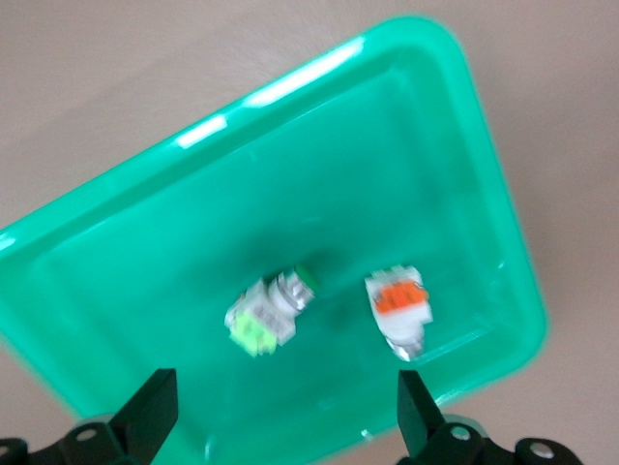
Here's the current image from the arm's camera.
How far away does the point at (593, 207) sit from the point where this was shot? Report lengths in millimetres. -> About 280 millimetres
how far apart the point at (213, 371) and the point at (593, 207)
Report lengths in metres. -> About 0.318 metres
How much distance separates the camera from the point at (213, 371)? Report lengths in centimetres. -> About 29.7 centimetres
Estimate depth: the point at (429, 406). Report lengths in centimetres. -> About 12.0 centimetres
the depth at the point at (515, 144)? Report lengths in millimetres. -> About 260 millimetres
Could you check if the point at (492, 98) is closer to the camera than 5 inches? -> No
